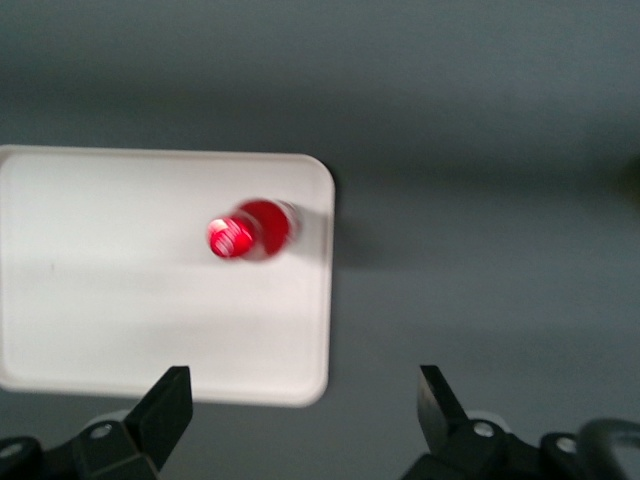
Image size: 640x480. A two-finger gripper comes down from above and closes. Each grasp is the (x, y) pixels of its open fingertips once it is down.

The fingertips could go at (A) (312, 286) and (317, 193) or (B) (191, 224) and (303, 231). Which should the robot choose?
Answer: B

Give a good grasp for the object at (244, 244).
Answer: [[241, 188], [266, 274]]

